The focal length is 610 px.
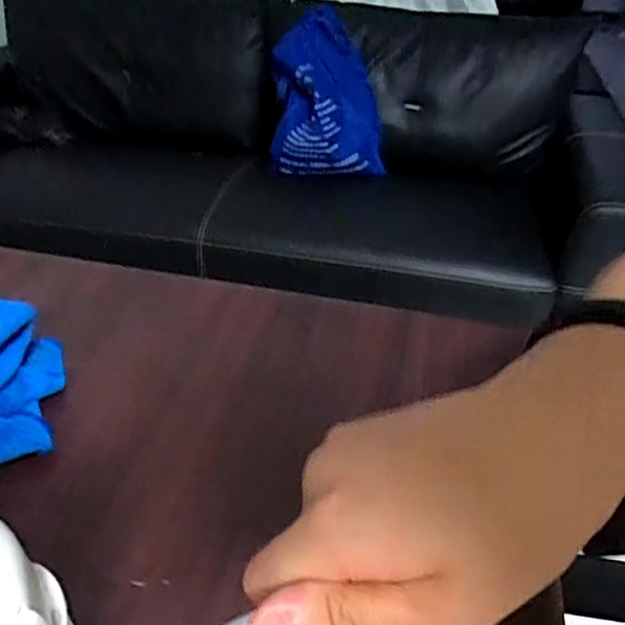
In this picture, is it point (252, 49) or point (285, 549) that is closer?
point (285, 549)

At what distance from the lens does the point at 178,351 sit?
54.0cm

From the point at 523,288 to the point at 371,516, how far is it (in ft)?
4.061

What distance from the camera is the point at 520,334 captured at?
0.517 metres

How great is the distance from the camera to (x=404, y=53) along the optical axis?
64.82 inches

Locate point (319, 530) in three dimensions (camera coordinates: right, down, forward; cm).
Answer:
(0.2, 6.2, 17.1)

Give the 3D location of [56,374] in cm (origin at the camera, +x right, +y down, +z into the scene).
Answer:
(-19.2, 4.6, 45.6)

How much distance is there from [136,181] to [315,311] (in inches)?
36.02

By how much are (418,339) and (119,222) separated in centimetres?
102.2

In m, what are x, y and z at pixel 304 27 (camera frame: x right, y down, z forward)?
(-0.019, -0.639, 1.386)

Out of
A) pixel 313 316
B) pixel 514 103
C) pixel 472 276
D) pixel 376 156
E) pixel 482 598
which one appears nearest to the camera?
pixel 482 598

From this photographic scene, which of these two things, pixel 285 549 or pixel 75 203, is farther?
pixel 75 203

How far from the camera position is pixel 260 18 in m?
1.361

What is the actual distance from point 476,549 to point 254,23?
1.410 metres

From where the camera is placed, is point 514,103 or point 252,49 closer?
point 252,49

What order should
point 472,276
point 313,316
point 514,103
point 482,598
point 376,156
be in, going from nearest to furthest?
1. point 482,598
2. point 313,316
3. point 472,276
4. point 376,156
5. point 514,103

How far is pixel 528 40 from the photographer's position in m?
1.676

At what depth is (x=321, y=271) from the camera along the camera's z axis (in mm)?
1364

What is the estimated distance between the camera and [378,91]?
158.1 centimetres

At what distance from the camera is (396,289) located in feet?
4.488

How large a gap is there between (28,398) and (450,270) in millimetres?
1025

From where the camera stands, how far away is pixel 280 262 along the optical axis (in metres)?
1.365

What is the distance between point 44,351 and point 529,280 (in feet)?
3.555
